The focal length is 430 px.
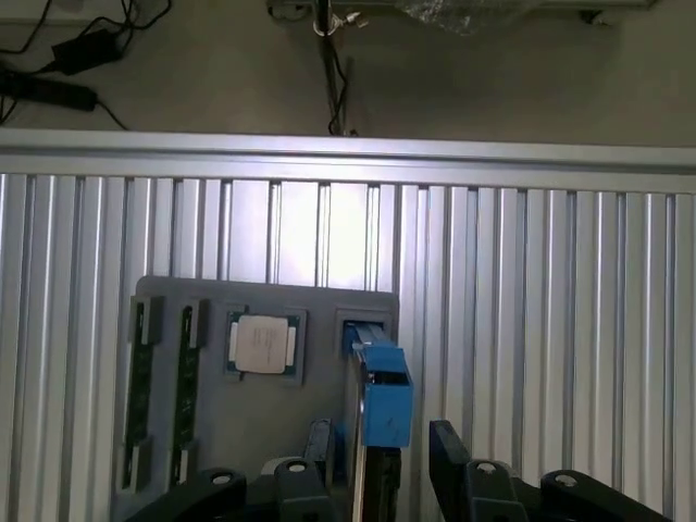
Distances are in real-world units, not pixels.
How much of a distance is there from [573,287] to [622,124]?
3.646 feet

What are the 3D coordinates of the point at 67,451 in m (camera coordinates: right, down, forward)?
(-0.221, 0.147, 0.335)

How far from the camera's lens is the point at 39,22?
1.191 metres

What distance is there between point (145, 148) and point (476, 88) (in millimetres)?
1076

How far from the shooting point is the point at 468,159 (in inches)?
13.46

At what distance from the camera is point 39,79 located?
117.9 cm

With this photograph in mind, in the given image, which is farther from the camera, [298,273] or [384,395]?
[298,273]

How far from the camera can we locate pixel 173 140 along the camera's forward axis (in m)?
0.340

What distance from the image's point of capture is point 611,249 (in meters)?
0.340

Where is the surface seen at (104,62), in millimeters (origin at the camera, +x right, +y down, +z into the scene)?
(-678, -570, 1184)

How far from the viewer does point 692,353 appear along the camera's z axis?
337 millimetres

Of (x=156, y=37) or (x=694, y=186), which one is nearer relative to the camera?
(x=694, y=186)

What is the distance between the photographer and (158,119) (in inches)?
46.68

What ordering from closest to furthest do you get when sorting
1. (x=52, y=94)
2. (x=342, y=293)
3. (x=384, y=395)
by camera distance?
(x=384, y=395) → (x=342, y=293) → (x=52, y=94)

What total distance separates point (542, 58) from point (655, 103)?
0.342 meters

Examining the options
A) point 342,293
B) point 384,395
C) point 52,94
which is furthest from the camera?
point 52,94

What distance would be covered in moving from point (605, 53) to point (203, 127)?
1.152 meters

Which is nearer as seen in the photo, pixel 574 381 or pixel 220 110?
pixel 574 381

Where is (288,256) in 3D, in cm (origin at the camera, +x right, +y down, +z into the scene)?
(-4.6, -0.8, 33.9)

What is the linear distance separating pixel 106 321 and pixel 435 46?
117.2 centimetres

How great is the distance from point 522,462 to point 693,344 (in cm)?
16.6

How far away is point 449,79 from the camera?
1.191m

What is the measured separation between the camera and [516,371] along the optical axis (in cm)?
33.6
